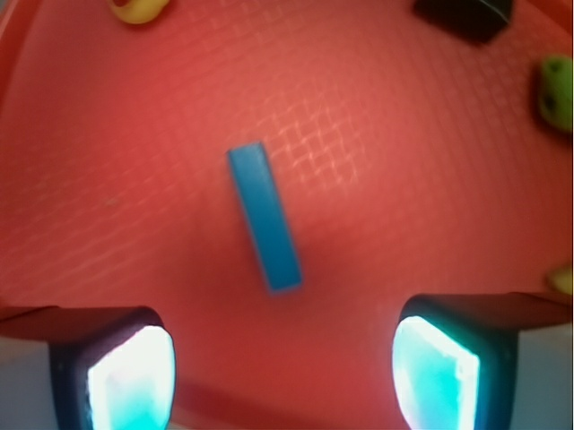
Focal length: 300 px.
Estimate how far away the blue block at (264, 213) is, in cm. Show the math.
Actual span ≈ 6.8 cm
Edges: (243, 146), (288, 289)
Span in pixels = sqrt((288 - 243)^2 + (289 - 146)^2) = 150 px
Distance from the camera = focal length * actual span / span in pixels = 300 * 6.8 / 150 = 13.6 cm
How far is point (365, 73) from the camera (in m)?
0.150
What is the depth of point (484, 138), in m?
0.154
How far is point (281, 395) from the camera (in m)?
0.165
